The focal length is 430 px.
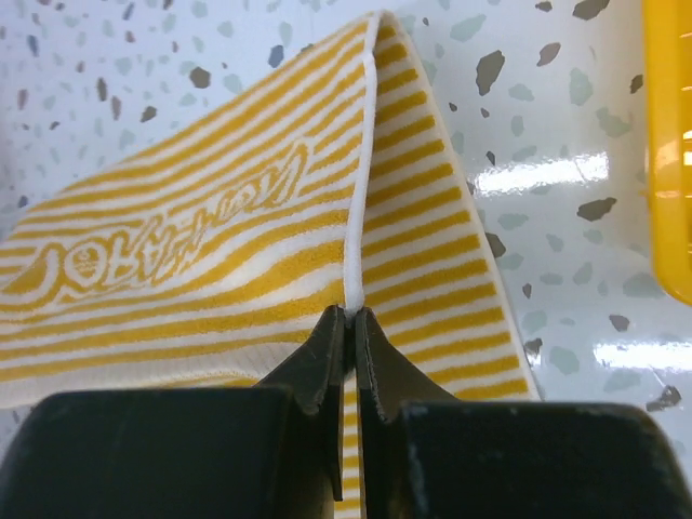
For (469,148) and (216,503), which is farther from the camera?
(469,148)

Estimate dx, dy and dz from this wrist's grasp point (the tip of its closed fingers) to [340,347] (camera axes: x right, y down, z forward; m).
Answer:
(-0.002, 0.003, -0.042)

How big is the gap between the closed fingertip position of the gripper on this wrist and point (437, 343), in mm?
147

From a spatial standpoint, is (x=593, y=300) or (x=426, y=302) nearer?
(x=593, y=300)

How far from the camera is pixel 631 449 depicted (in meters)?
0.031

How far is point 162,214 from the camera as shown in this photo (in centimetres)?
32.2

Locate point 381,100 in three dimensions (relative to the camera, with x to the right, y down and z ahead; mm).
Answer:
(17, -105, 268)

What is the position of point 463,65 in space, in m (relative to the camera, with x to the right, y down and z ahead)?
(0.065, -0.120, 0.253)

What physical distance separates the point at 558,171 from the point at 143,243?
0.288m

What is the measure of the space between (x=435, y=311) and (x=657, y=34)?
0.179 m

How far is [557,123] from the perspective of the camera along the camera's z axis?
0.780 ft

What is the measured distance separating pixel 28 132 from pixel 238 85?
26.1cm

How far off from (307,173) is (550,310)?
167mm

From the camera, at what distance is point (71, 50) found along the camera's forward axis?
0.382 meters

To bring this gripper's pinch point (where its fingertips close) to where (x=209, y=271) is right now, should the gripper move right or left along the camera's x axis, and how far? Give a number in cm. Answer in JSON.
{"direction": "left", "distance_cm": 9.1}

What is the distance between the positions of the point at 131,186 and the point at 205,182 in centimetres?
7.7

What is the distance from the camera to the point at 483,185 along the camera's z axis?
258mm

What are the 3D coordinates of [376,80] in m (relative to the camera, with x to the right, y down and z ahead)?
(0.014, -0.117, 0.267)

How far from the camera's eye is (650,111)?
0.173 meters

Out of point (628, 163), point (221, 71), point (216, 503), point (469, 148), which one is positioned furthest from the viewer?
point (221, 71)

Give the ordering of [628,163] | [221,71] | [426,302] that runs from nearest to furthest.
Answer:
1. [628,163]
2. [426,302]
3. [221,71]

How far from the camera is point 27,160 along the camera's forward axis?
1.402ft

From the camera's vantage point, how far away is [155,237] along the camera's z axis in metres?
0.316

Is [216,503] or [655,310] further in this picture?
[655,310]

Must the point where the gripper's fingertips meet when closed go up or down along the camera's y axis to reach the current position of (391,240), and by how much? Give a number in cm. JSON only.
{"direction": "up", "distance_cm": 3.5}

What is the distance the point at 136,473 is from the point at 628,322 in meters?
0.268

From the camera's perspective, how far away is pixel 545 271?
0.251 meters
